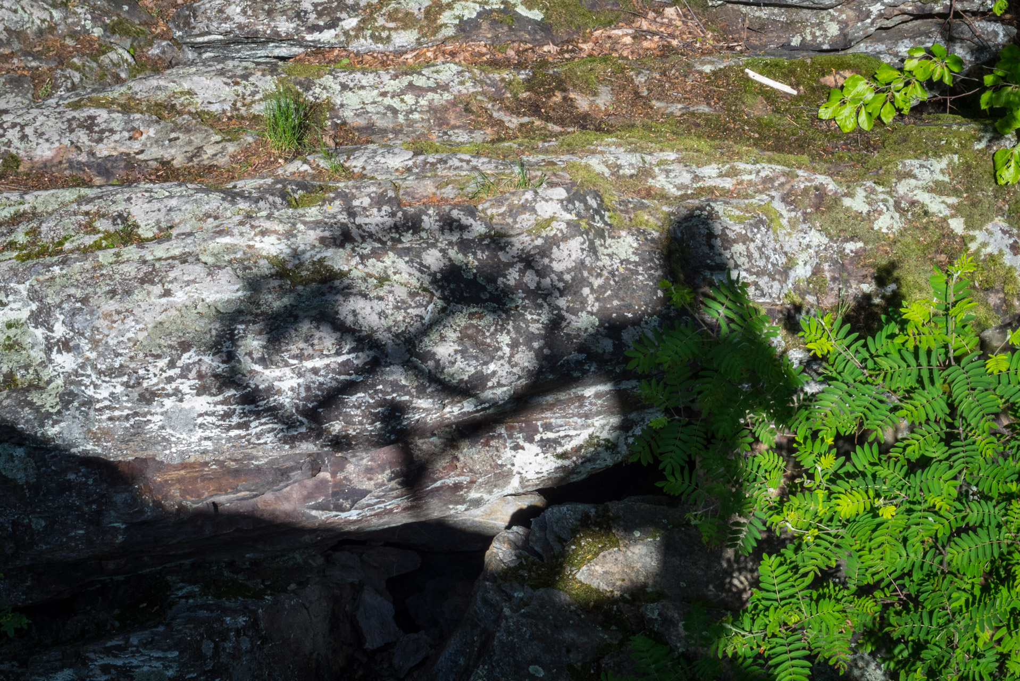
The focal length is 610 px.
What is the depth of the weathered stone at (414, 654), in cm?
432.4
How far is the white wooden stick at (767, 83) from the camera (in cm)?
453.5
